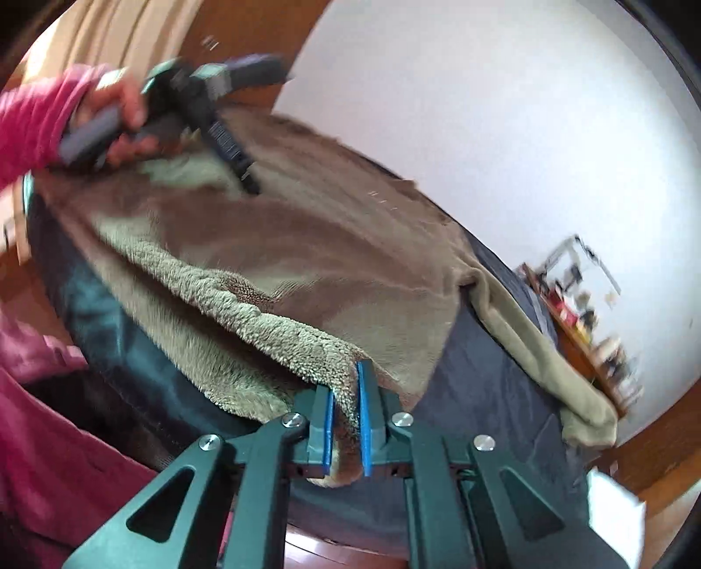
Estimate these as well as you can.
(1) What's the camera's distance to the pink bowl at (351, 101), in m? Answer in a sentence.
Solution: This photo doesn't show any pink bowl.
(2) Point to a dark sheet.
Solution: (473, 394)
(3) depth from camera for pixel (451, 188)
Measure in m. Tell me briefly.
Solution: 1.472 metres.
